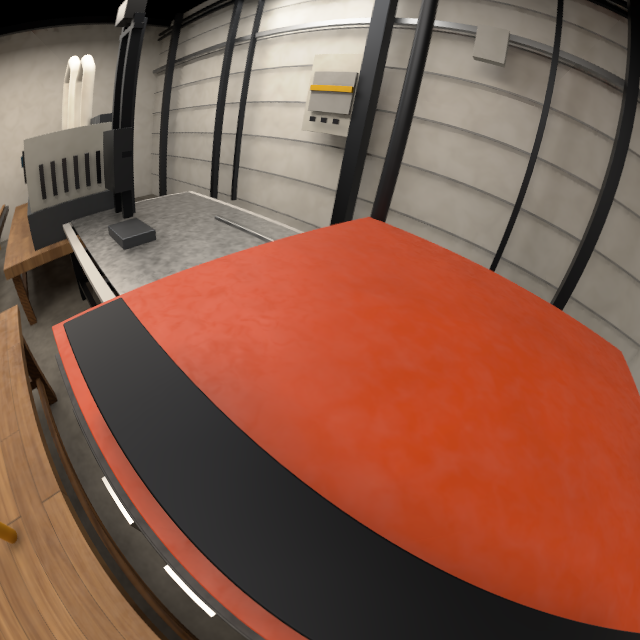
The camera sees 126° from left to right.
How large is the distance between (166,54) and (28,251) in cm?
600.8

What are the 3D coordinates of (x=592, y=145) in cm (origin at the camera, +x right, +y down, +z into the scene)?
(250.3, -160.3, 145.3)

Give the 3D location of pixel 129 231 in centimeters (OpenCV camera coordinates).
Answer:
(-143.6, -66.7, 178.9)

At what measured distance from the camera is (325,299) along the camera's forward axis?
1.802ft

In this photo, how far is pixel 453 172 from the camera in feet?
8.144

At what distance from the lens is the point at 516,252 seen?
7.911ft

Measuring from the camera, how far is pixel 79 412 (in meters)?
0.319

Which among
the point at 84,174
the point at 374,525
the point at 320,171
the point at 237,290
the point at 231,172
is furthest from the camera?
the point at 231,172

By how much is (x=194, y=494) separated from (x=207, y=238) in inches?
86.43

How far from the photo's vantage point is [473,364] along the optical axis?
462 mm

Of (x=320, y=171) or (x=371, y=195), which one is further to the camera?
(x=320, y=171)

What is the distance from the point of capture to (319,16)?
228.6 cm

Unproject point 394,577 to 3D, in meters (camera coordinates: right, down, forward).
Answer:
(0.038, 0.131, 0.103)

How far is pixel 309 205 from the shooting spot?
12.282 feet

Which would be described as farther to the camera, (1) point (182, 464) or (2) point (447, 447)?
(2) point (447, 447)

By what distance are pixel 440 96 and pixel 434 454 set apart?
3257mm

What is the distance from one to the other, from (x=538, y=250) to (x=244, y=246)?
2731mm

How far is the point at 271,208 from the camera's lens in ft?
13.698

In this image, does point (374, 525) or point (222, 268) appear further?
point (222, 268)

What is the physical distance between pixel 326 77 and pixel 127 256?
2.696 m

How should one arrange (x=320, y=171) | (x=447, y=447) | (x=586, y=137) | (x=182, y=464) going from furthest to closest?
1. (x=320, y=171)
2. (x=586, y=137)
3. (x=447, y=447)
4. (x=182, y=464)

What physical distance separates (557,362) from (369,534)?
0.657 meters

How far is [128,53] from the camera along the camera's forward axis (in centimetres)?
129.8
